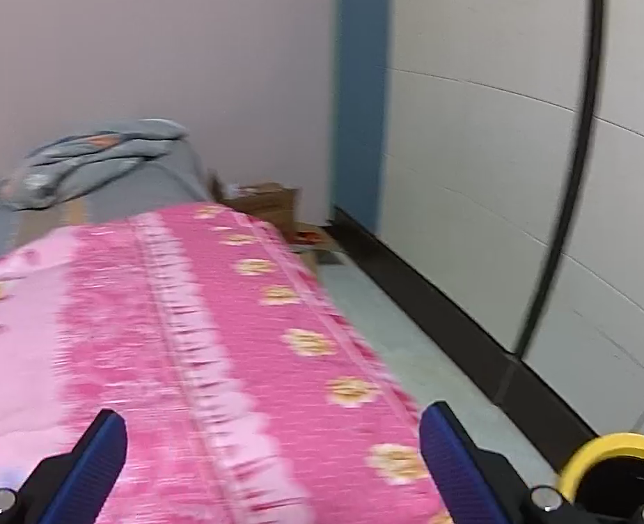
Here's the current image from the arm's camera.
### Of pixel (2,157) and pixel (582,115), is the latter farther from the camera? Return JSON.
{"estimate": false}

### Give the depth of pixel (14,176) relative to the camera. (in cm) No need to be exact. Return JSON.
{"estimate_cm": 89}

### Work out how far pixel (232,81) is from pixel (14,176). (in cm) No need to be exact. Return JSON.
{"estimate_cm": 90}

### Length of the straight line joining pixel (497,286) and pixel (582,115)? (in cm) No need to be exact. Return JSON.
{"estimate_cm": 51}

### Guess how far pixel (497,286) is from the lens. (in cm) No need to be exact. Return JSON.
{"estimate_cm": 109}

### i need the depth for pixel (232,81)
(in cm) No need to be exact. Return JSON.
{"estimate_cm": 151}

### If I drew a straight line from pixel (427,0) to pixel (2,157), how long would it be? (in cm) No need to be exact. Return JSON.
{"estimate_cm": 155}

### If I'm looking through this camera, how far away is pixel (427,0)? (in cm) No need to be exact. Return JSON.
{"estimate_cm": 106}

